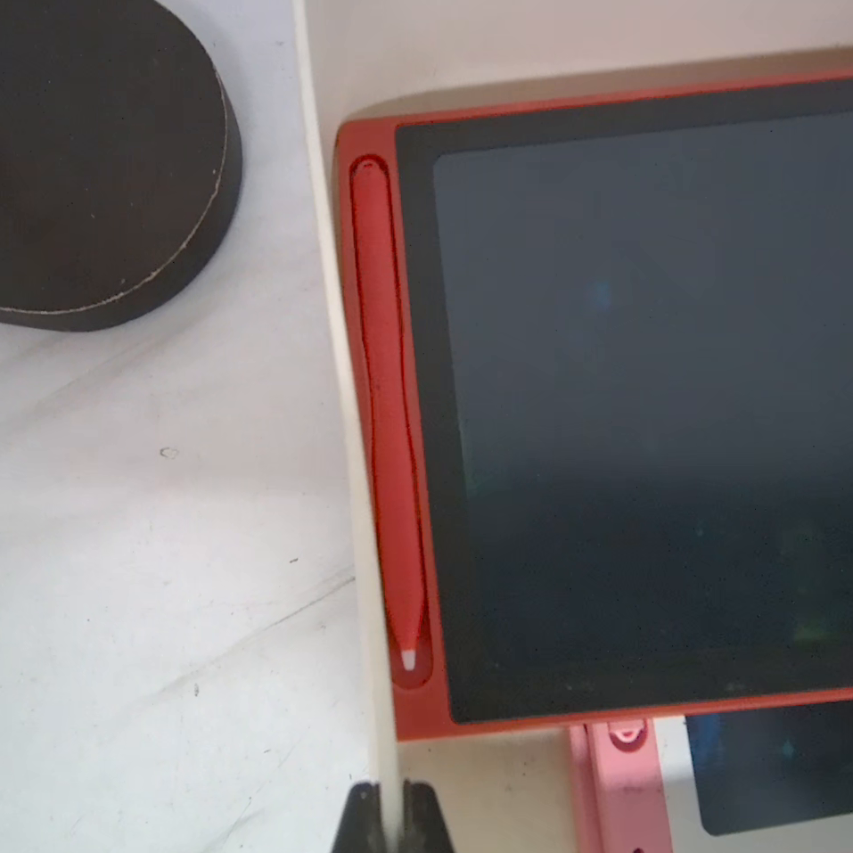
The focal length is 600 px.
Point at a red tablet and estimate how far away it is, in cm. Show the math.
Pixel: (785, 344)
Endpoints: (768, 81), (828, 700)
Span in the image = sqrt((828 - 768)**2 + (700 - 81)**2) = 622 px
True span ~ 13.5 cm
Distance from the camera = focal length * true span / span in the image = 600 * 13.5 / 622 = 13.0 cm
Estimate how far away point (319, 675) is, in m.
0.20
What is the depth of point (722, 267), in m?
0.14
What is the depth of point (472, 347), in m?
0.14
